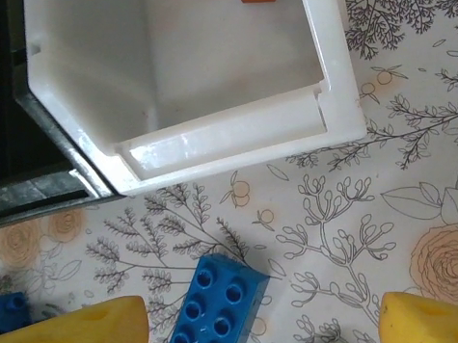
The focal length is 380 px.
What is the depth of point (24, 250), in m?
0.244
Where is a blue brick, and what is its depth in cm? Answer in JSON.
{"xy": [225, 291], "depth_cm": 17.0}
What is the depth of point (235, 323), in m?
0.171
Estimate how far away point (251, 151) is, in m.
0.163
